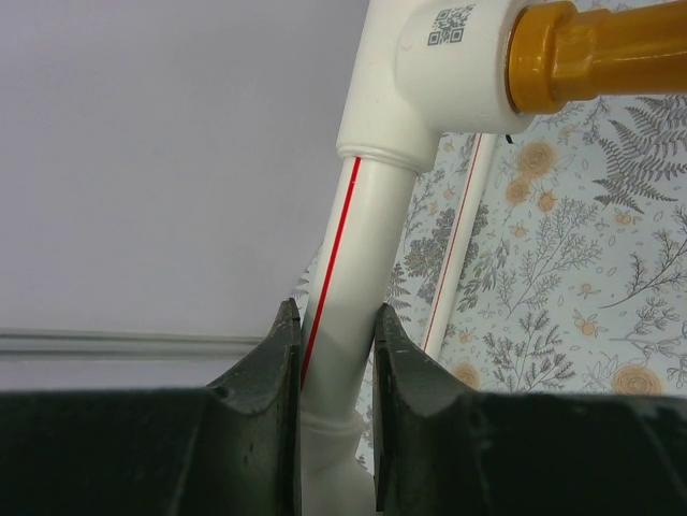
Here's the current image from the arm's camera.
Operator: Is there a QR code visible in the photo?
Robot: Yes, there is a QR code on the white fitting near the top.
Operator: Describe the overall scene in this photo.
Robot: Two dark gripper fingers are on either side of a white pipe with a red stripe, which joins a white fitting with an orange-yellow piece attached. Behind it is a surface with a botanical pattern of ferns, sprigs and round tan flowers, along with another white pipe with a red stripe. A plain grey surface fills the left side.
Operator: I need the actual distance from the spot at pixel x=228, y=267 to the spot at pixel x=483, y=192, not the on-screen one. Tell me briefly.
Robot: About 40.0 cm, straight-line.
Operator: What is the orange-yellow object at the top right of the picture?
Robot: A plastic pipe or pipe fitting
